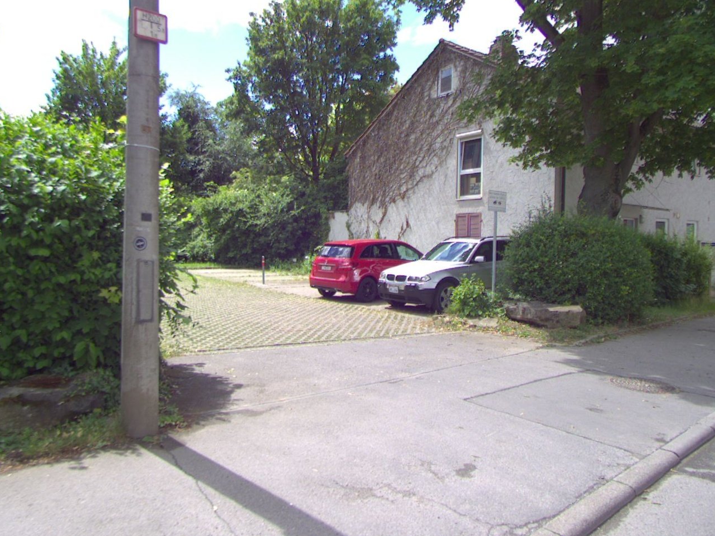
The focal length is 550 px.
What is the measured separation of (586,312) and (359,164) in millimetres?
15731

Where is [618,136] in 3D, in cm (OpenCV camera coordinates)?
(550, -269, 1233)

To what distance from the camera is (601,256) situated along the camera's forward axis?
10442mm

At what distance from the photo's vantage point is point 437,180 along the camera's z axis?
20.9 m

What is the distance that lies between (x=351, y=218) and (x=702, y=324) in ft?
50.4

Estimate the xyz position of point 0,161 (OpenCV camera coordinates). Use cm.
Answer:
(-291, -84, 424)

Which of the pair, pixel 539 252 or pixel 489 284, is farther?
pixel 489 284

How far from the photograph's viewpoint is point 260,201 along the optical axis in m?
27.5

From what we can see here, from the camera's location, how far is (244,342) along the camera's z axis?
779 centimetres

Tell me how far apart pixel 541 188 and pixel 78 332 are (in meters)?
15.5

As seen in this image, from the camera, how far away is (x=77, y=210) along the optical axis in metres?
4.47

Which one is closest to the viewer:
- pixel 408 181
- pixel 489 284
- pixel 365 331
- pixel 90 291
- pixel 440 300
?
pixel 90 291

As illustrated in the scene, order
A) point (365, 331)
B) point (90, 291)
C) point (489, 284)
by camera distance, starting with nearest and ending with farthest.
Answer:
point (90, 291) → point (365, 331) → point (489, 284)

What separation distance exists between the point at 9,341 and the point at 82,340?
1.82 ft

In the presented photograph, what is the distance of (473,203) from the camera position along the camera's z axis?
1963cm

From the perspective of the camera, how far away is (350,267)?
13740mm

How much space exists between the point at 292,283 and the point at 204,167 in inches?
824

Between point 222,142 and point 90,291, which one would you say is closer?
point 90,291

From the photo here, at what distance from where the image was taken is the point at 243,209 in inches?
1064

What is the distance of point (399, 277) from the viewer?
40.4 ft

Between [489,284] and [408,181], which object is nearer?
[489,284]

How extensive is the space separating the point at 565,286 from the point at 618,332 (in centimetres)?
123

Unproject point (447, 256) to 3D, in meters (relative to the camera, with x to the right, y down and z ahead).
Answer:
(2.07, -0.26, 13.11)
